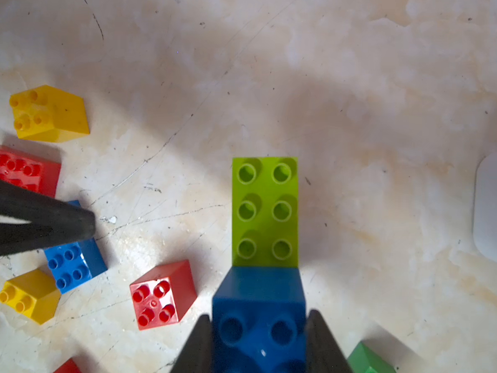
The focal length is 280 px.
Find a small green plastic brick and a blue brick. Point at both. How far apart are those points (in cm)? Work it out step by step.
Small green plastic brick: pixel (266, 178), depth ≈ 13.1 cm
Blue brick: pixel (258, 300), depth ≈ 9.1 cm
Offset across the image ≈ 3.7 cm
Depth offset = 13.1 - 9.1 = 4.0 cm
Straight-line distance = √(offset across the image² + depth offset²) = √(3.7² + 4.0²) = 5.4 cm
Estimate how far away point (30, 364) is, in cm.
25.5
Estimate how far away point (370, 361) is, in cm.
19.8
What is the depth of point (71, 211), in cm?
12.0
